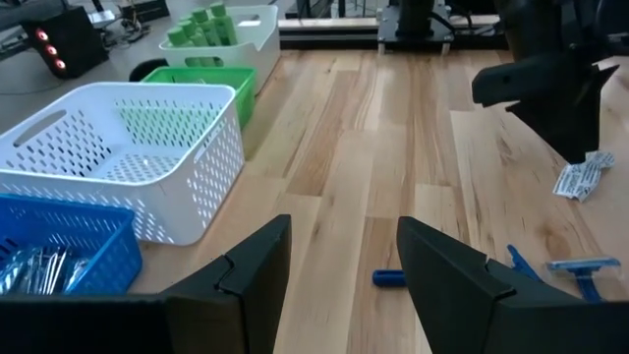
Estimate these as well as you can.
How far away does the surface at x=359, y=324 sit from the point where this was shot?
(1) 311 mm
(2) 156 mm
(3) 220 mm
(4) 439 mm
3
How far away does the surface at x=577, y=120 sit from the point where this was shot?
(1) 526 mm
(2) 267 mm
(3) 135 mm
2
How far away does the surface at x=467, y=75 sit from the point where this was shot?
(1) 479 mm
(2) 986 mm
1
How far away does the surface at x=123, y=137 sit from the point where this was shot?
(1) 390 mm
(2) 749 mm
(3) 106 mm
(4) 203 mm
1
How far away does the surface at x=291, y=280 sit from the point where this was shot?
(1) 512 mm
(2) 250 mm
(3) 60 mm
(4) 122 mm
2
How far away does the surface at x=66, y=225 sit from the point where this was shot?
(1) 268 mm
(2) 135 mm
1
